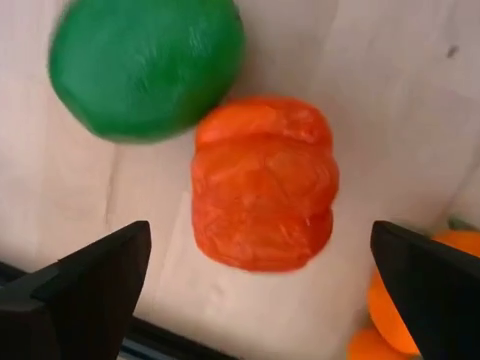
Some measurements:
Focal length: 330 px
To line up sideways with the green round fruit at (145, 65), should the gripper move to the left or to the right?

left

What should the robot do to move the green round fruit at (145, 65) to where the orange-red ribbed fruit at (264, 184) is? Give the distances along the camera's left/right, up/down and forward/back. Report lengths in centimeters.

4.1 centimetres to the right; 4.1 centimetres down; 0.0 centimetres back

